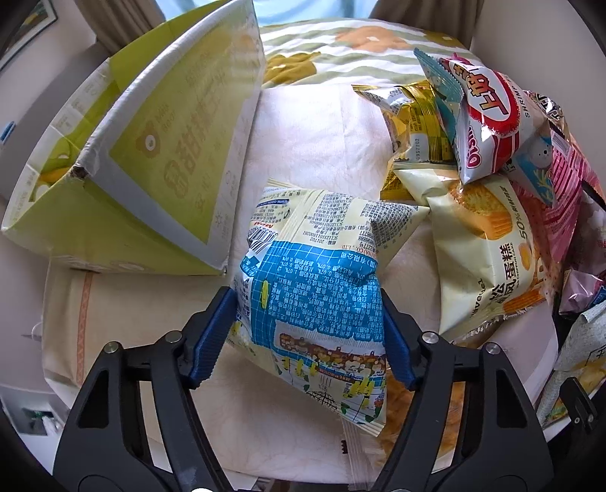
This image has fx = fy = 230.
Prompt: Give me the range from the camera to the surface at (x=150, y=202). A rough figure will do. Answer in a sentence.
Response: It's roughly 85 mm from the lens.

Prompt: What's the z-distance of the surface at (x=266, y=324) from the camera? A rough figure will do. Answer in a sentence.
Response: It's about 94 mm away.

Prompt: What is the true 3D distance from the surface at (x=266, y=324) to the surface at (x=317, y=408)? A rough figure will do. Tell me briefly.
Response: Straight line: 89 mm.

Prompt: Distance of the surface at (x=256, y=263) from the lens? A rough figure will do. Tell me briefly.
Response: Roughly 103 mm.

